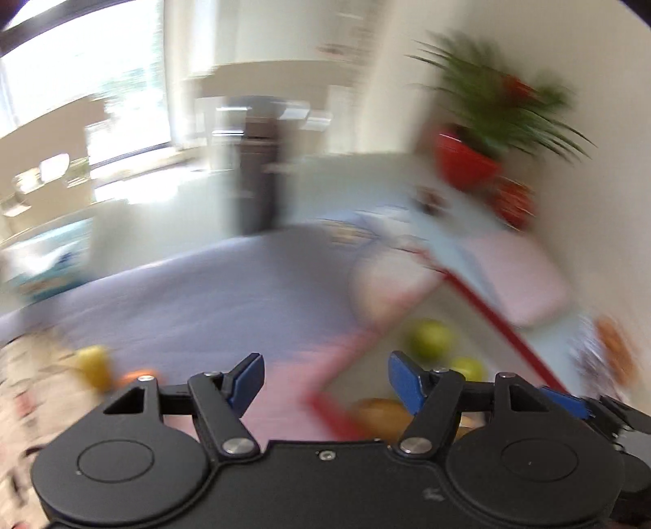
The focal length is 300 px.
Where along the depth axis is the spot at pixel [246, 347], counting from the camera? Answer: 30.8 cm
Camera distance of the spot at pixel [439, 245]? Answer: 48.6 cm
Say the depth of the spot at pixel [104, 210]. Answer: 40.4 cm
